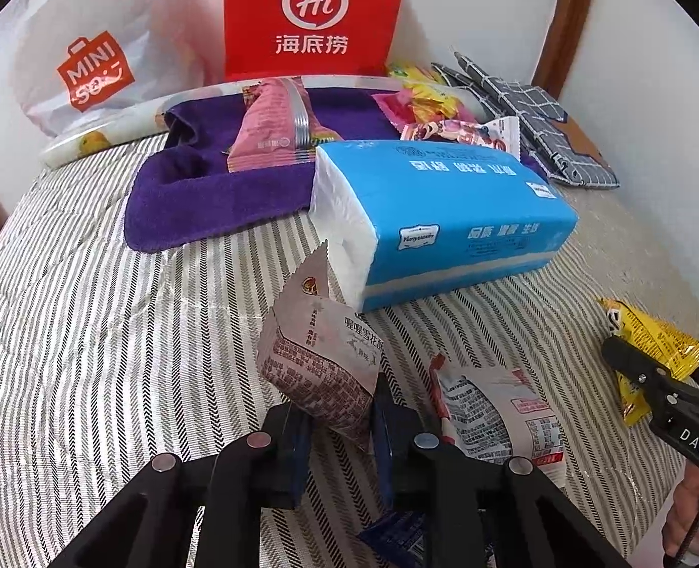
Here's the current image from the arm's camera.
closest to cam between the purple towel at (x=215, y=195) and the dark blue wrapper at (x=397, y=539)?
The dark blue wrapper
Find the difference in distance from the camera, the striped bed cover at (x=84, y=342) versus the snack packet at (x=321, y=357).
1.5in
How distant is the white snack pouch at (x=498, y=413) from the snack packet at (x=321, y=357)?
2.9in
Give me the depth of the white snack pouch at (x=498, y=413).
4.0in
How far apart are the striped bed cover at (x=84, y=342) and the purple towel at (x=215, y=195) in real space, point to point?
4.6in
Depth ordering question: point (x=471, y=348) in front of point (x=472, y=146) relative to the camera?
Yes
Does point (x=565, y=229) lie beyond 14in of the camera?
No
